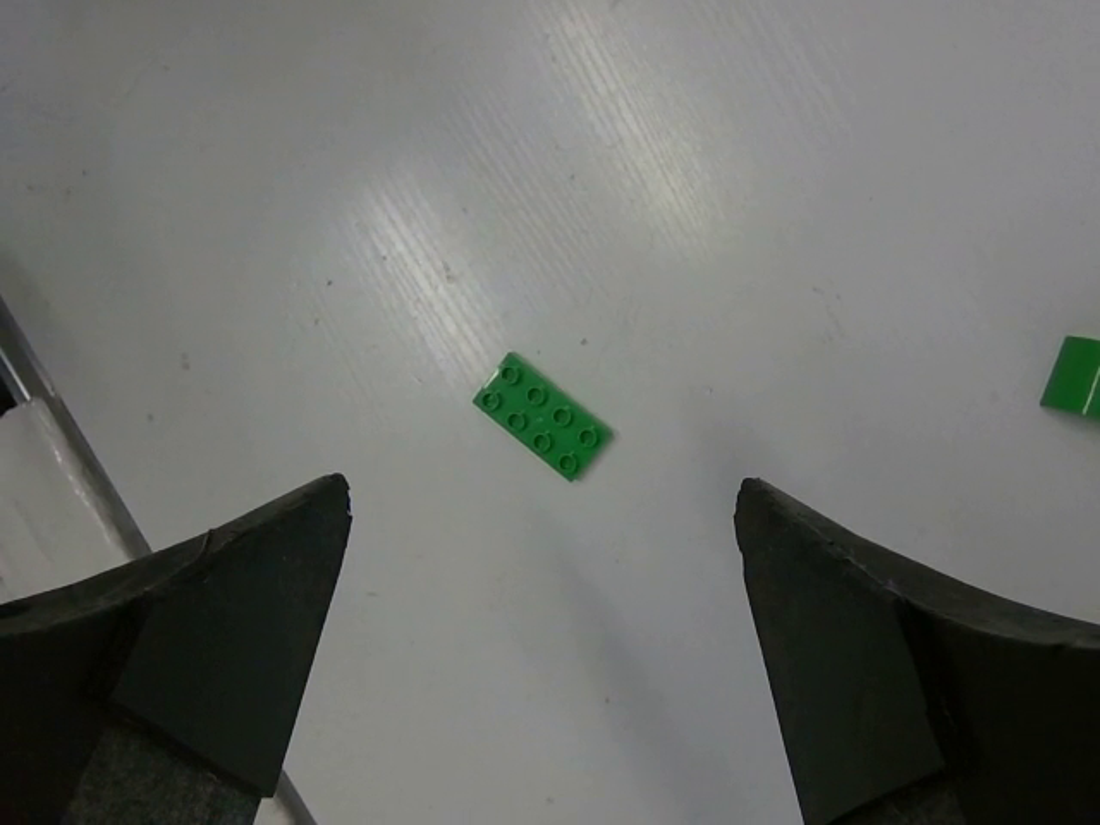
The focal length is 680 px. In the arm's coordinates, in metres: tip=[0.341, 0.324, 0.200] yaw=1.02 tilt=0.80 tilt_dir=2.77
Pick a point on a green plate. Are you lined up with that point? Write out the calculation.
Green plate: pixel (542, 418)
Going straight down, the gripper lands at: (624, 412)
Offset right in the picture: about -0.039 m
Offset up in the picture: about -0.003 m
Picture right, in the arm's axes = (cos(yaw), sin(yaw)) = (cos(1.02), sin(1.02)) = (0.523, 0.852)
Picture up, in the arm's axes = (-sin(yaw), cos(yaw)) = (-0.852, 0.523)
Move = offset right * picture right + offset up * picture up = -0.039 * (0.523, 0.852) + (-0.003) * (-0.852, 0.523) = (-0.018, -0.035) m
New position = tip + move = (0.341, 0.324) + (-0.018, -0.035) = (0.323, 0.289) m
Length of the move = sqrt((-0.018)^2 + (-0.035)^2) = 0.039 m
Lined up (within 0.02 m)? 0.039 >= 0.02, so no
